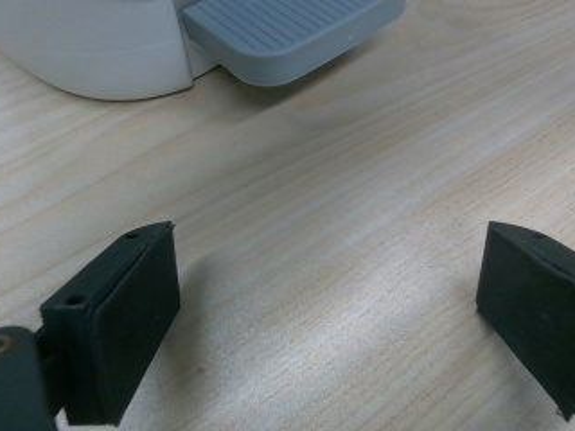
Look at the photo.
Out of the point at (218, 70) and the point at (15, 164), which is closer in? Answer: That's the point at (15, 164).
From the camera, how far is the point at (380, 255)? (in cm) Answer: 11.2 centimeters, roughly.
Check whether the distance from the camera to the point at (509, 51) is below 40 centimeters. Answer: yes
How far apart are the point at (218, 70) and the point at (435, 35) in real space, point to point? (in cm) Answer: About 9.1 centimeters.
Would you say the point at (435, 35) lies more than 10 centimeters from where the camera is? Answer: yes
In three-dimensional space, how far apart are the point at (15, 164) and the point at (453, 96)? (in cm) Answer: Roughly 15.4 centimeters.
